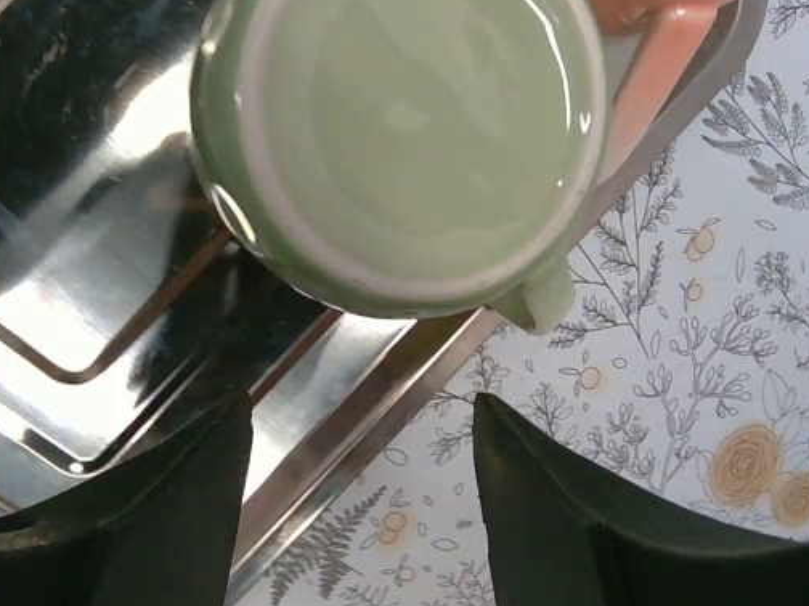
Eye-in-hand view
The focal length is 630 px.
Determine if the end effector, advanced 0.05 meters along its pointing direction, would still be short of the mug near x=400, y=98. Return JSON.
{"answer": false}

